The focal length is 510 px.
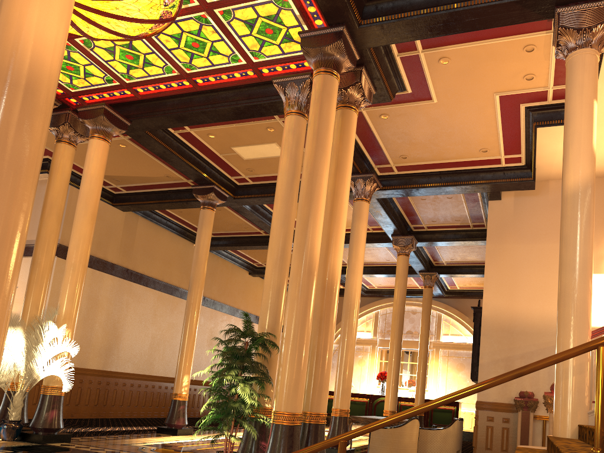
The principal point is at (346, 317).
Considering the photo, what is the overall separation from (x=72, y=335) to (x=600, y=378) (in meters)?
8.31

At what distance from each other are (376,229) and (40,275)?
30.0 ft

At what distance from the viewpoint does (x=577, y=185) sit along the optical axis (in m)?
5.74

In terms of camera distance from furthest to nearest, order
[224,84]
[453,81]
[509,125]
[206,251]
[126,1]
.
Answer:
[206,251] > [509,125] > [224,84] > [453,81] > [126,1]

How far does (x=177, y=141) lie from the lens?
10784 millimetres

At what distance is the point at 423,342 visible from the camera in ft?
59.8

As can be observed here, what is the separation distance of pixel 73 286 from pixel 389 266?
12.4m

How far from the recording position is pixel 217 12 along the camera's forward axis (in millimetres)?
7012

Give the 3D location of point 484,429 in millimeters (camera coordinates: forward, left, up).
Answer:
(10928, -3063, -2370)

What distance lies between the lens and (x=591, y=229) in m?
5.66

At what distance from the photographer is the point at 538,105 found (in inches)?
334

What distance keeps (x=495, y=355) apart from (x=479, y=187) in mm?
3663

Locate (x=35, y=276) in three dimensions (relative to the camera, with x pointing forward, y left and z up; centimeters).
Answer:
(909, 546, 74)

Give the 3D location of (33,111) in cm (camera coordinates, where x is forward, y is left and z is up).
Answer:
(277, 168, 111)

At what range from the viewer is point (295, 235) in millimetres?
6505

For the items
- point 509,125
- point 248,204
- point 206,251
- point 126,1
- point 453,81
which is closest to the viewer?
point 126,1

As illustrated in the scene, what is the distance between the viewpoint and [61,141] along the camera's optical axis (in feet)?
31.1

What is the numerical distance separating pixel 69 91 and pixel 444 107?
6728mm

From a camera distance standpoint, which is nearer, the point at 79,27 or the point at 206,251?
the point at 79,27

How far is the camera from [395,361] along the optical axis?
563 inches

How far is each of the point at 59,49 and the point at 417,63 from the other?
19.7 ft

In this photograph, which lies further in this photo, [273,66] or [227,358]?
[273,66]

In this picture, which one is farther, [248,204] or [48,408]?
[248,204]
